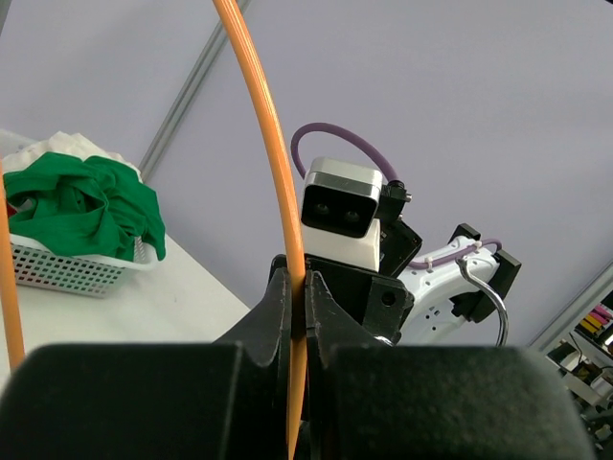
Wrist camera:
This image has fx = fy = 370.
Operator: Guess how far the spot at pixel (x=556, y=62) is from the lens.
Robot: 73.3cm.
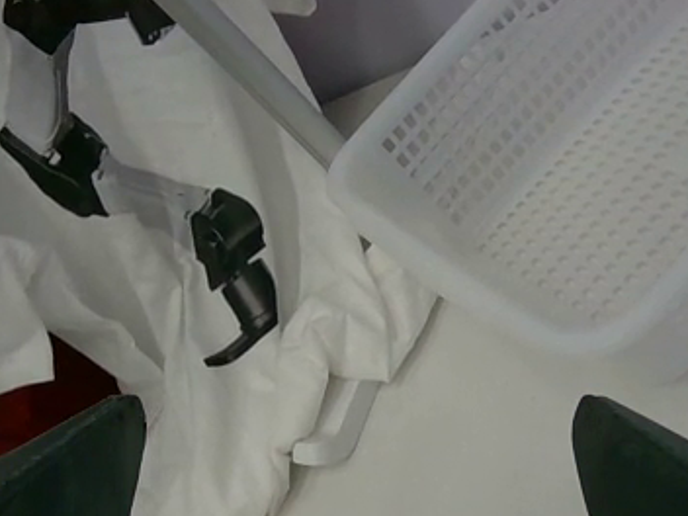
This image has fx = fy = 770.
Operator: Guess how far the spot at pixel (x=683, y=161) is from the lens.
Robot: 45.0cm.
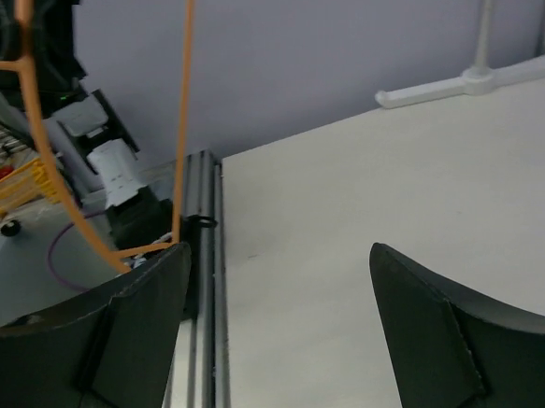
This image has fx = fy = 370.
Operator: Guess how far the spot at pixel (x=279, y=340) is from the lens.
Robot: 44.3cm.
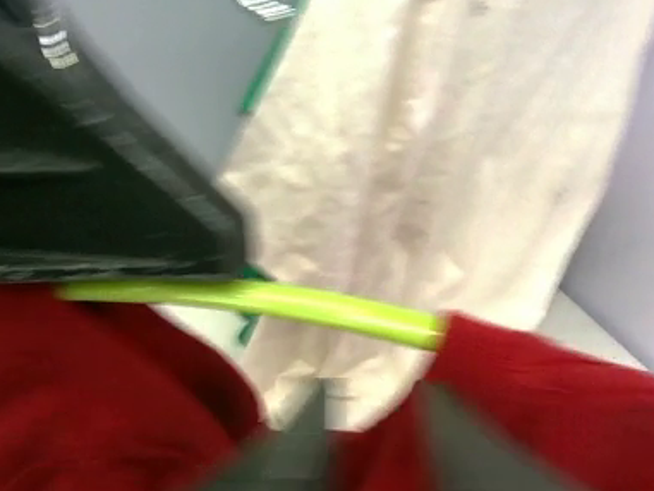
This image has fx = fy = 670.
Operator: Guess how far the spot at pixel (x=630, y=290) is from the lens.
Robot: 69.4cm.
